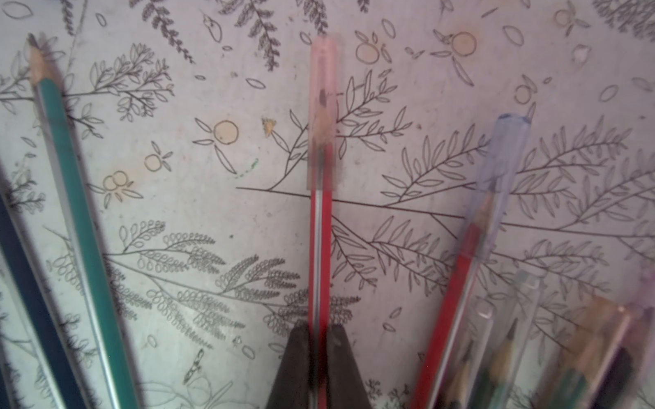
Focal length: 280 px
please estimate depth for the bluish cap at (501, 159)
I'd estimate 10.0 cm.
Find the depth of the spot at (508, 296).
Maybe 10.3 cm.
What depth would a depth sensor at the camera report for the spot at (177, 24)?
9.2 cm.
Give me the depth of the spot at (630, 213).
Roughly 10.4 cm from the viewpoint.
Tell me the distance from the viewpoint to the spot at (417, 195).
Approximately 10.0 cm.
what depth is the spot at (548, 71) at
Roughly 9.9 cm from the viewpoint.
